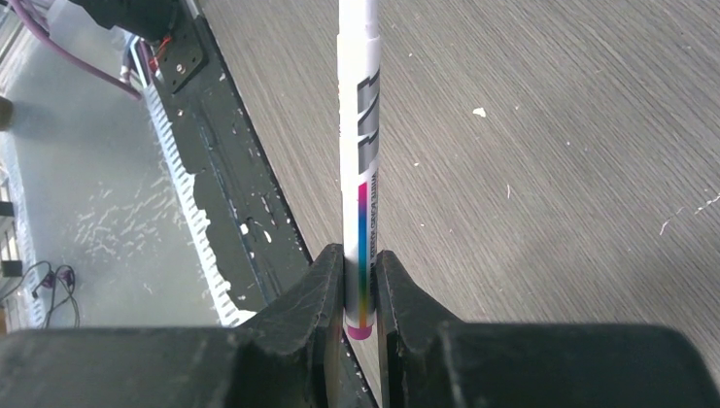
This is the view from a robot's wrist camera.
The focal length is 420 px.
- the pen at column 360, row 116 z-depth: 101mm.
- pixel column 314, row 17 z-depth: 417mm.
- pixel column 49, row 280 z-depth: 627mm.
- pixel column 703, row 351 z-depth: 232mm.
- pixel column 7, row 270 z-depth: 665mm.
